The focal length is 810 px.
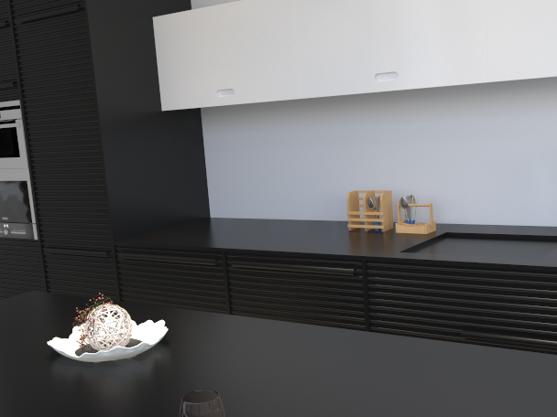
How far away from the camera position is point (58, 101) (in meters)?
4.37

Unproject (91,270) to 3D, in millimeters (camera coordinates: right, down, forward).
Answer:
(-1042, 343, 4445)

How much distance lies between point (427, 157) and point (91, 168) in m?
1.74

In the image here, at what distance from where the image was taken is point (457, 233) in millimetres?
3795

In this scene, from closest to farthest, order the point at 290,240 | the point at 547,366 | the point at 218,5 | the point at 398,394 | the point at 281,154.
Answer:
1. the point at 398,394
2. the point at 547,366
3. the point at 290,240
4. the point at 218,5
5. the point at 281,154

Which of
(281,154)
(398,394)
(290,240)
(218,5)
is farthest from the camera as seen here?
(281,154)

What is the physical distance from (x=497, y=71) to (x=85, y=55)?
6.71 feet

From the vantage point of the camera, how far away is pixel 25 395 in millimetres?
1977

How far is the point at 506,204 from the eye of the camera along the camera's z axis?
3.89 m

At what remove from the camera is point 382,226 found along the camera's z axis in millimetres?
3960

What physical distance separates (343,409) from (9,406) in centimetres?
80

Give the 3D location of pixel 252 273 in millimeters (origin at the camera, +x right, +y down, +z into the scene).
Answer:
(-123, 307, 3789)

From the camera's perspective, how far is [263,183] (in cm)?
468

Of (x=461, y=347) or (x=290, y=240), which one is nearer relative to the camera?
(x=461, y=347)

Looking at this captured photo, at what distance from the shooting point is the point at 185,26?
4385mm

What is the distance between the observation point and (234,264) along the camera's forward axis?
381cm

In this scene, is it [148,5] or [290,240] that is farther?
[148,5]

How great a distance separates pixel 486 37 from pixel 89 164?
2098mm

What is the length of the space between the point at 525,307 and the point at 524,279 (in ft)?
0.35

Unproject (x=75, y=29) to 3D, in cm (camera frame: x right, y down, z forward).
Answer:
(-106, -93, 422)

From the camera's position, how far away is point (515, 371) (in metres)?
1.94

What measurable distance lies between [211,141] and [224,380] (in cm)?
298

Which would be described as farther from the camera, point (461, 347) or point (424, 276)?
point (424, 276)
